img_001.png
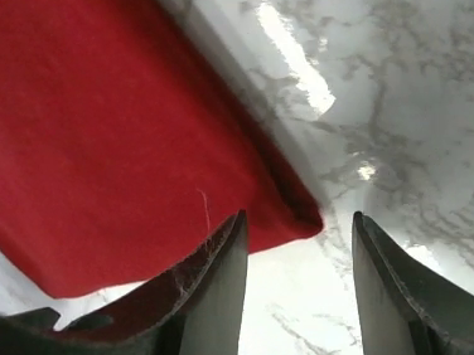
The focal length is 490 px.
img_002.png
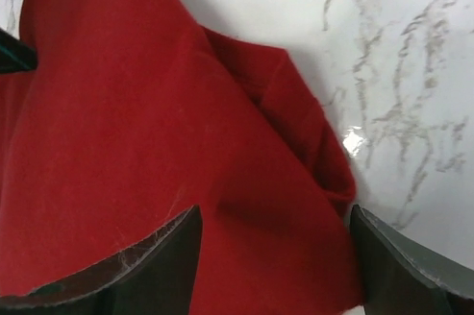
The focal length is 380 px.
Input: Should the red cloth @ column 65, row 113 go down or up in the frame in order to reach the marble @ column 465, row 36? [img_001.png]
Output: Up
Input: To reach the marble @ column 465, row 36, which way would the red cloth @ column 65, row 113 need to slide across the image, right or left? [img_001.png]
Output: Right
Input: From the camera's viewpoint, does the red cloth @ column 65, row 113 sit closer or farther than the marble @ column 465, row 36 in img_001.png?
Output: Farther
